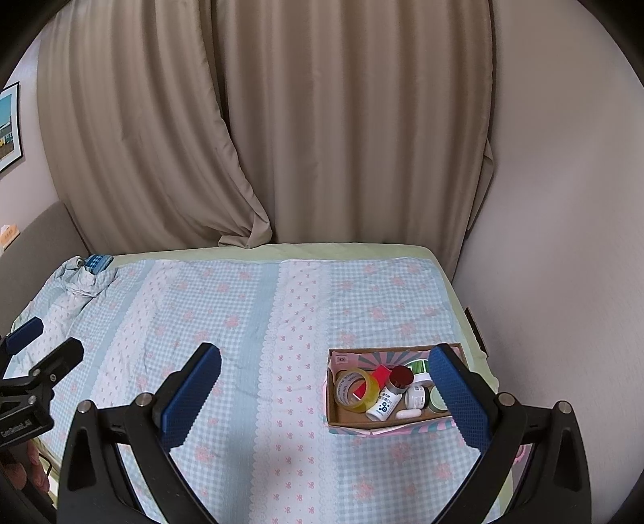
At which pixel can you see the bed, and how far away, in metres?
(226, 323), 0.684 metres

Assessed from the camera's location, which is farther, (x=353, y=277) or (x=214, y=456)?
(x=353, y=277)

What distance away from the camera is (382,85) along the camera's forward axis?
605mm

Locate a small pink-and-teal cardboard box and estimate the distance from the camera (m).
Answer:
(349, 428), 0.392 m

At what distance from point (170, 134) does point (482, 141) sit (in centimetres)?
110.7

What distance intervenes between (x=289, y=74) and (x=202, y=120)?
0.33 metres

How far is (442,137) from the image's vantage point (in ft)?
2.24

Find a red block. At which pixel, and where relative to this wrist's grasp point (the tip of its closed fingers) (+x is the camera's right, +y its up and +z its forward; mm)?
[378, 376], offset (127, -185, 384)

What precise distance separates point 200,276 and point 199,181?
37.0 cm

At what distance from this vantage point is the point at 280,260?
0.88 metres

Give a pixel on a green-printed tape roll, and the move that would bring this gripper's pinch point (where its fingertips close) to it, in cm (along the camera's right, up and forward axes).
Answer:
(417, 369), offset (21.1, -16.8, 36.5)

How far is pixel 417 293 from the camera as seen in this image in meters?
0.73

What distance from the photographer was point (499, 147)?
0.58 metres

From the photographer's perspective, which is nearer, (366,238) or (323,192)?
(323,192)

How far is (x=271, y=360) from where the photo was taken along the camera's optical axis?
59.8 cm

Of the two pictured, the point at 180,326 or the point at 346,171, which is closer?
the point at 180,326

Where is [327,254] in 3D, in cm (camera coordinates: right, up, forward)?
(2.1, 8.2, 89.3)

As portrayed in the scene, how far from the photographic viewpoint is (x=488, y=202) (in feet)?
2.34

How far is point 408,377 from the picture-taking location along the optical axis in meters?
0.47

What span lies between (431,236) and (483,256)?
0.26 m

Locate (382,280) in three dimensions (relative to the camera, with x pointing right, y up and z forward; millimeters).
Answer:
(196, -9, 783)
